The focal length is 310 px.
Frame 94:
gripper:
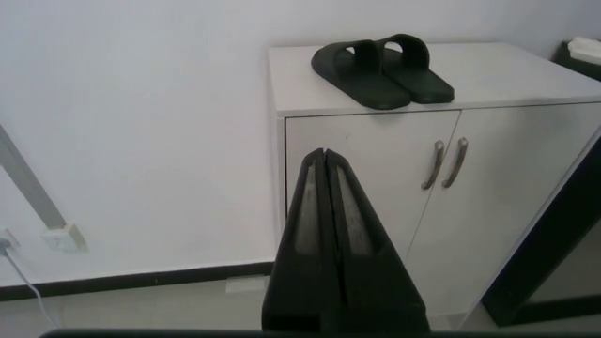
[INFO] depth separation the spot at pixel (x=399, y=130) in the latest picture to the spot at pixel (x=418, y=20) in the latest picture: 18.3 cm
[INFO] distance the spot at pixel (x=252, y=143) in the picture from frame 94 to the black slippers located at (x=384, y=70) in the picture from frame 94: 32.9 cm
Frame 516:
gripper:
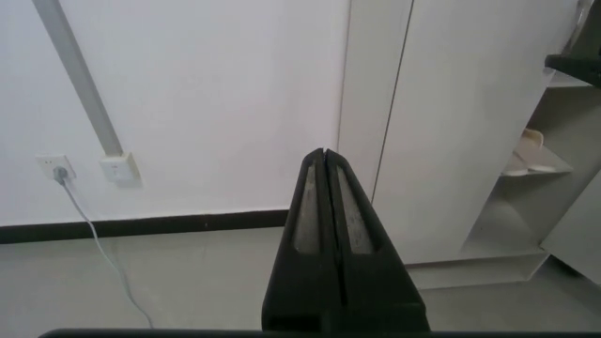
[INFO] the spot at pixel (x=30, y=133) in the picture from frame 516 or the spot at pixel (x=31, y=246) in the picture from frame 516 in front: the spot at pixel (x=30, y=133) in the picture from frame 516
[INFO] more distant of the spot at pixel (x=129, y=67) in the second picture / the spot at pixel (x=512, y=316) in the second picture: the spot at pixel (x=512, y=316) in the second picture
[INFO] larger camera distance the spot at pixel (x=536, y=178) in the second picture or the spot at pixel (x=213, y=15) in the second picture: the spot at pixel (x=536, y=178) in the second picture
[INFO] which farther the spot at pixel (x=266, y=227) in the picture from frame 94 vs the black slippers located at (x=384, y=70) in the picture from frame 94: the spot at pixel (x=266, y=227) in the picture from frame 94
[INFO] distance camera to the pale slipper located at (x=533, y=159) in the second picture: 59.7 cm
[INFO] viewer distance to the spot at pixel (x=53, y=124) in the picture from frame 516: 60.3 cm
